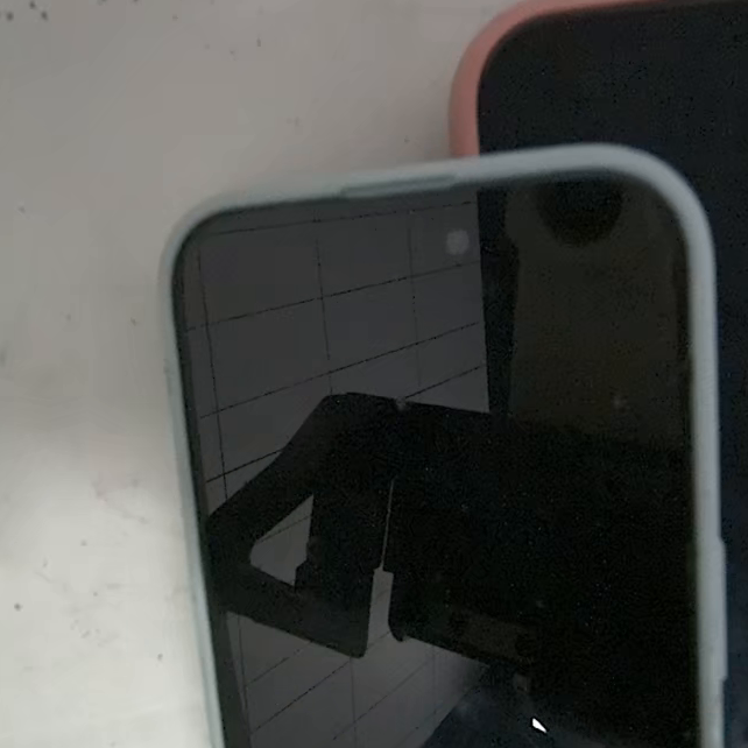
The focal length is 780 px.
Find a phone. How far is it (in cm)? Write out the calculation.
Position in the image: (442, 366)
Endpoints: (197, 610), (724, 592)
Apparent span = sqrt((724 - 197)**2 + (610 - 592)**2) = 527 px
Actual span ~ 7.4 cm
Depth = focal length * actual span / apparent span = 780 * 7.4 / 527 = 11.0 cm
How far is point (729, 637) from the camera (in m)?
0.11
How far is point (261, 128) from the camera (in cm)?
12.1
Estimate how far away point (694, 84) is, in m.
0.11
